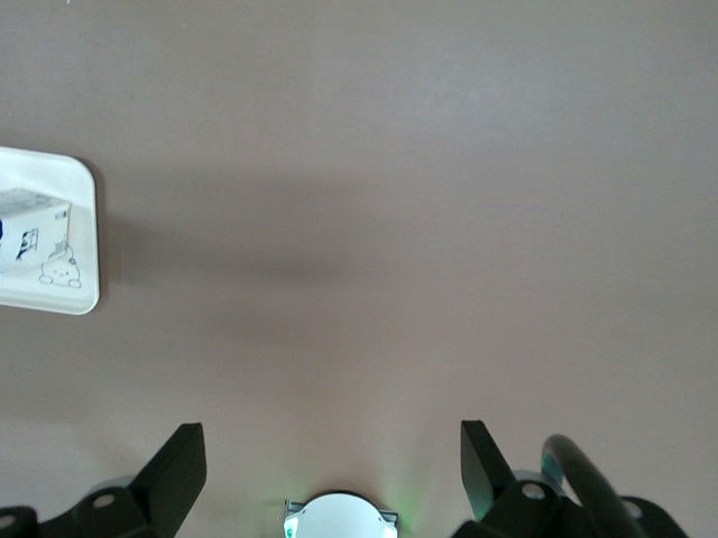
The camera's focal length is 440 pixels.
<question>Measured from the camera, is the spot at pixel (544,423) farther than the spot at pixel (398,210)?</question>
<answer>yes</answer>
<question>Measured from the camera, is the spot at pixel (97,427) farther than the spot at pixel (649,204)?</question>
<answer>yes</answer>
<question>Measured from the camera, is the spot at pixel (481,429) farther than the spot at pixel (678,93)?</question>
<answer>no</answer>
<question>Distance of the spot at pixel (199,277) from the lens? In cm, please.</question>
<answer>approx. 60.3 cm</answer>
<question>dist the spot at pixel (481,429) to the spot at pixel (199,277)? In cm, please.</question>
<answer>approx. 53.6 cm</answer>
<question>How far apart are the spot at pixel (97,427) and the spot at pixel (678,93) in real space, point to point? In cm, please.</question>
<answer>approx. 94.0 cm</answer>
